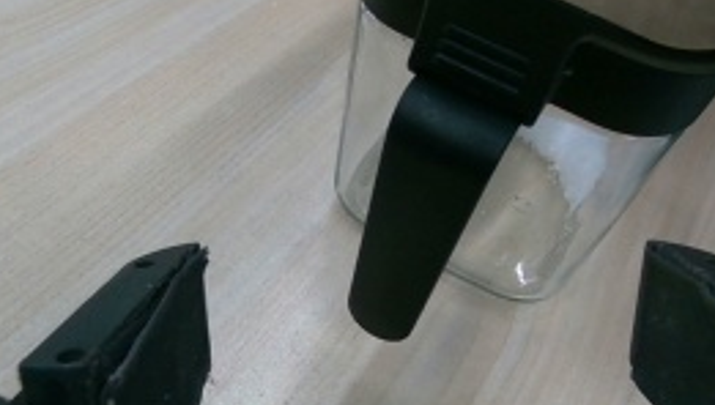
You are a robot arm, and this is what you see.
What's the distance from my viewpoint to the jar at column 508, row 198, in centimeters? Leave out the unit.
13
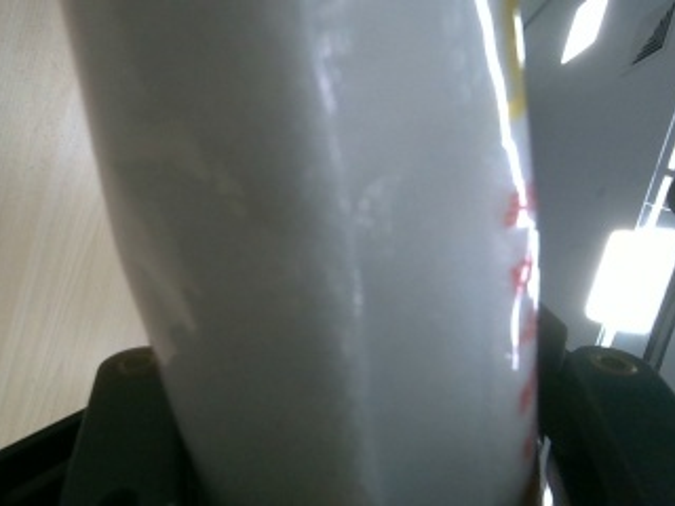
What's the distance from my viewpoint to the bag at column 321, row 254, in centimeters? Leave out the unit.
5
